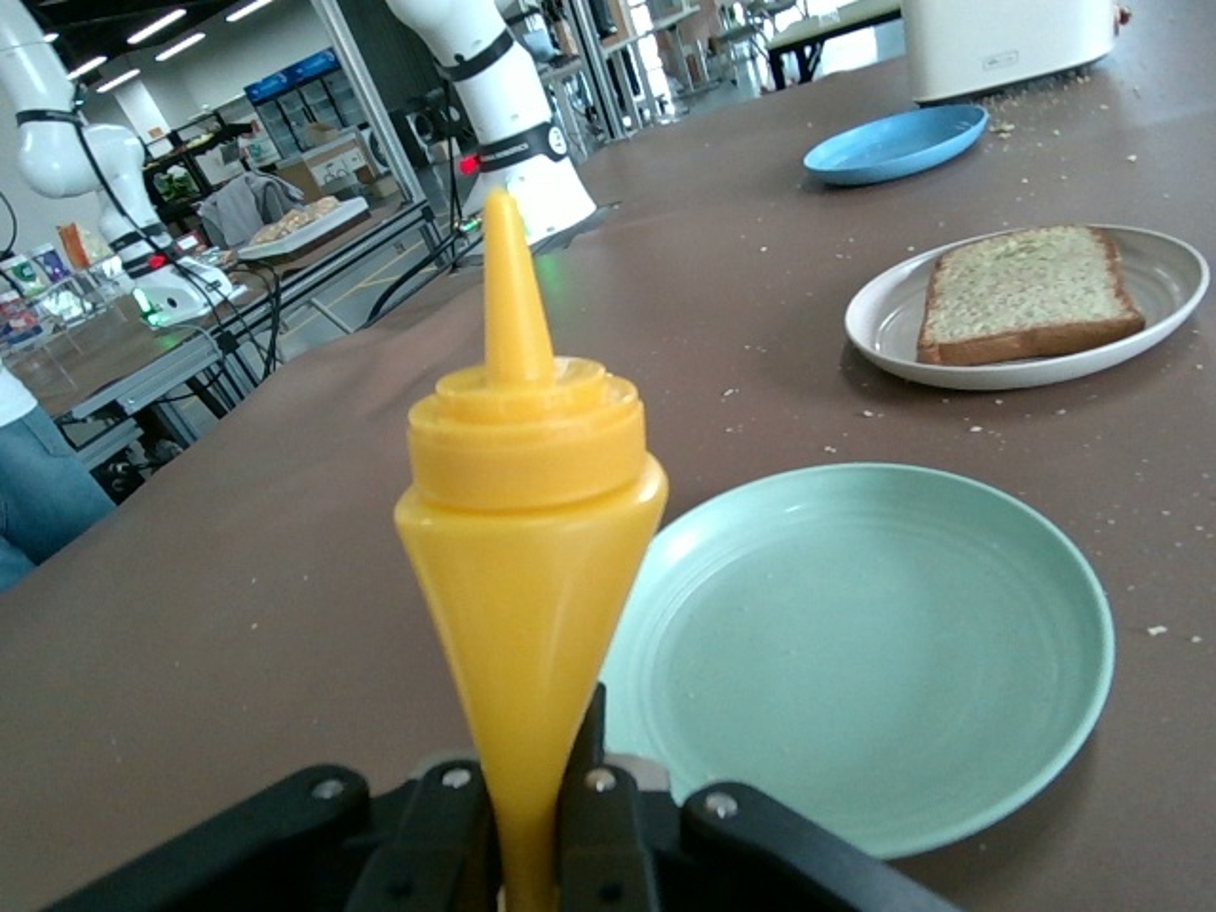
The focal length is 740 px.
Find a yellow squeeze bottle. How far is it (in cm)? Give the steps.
Location: (529, 515)
Edges: (396, 522), (629, 585)
Span in pixels = √((629 − 396)² + (585 − 522)²) = 241 px
True span ≈ 3.7 cm
Distance = focal length × true span / span in pixels = 740 × 3.7 / 241 = 11.4 cm
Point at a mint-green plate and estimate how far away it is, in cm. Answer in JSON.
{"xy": [874, 648], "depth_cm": 29.6}
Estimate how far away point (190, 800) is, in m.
0.36
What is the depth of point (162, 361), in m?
1.41
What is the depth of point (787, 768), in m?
0.27
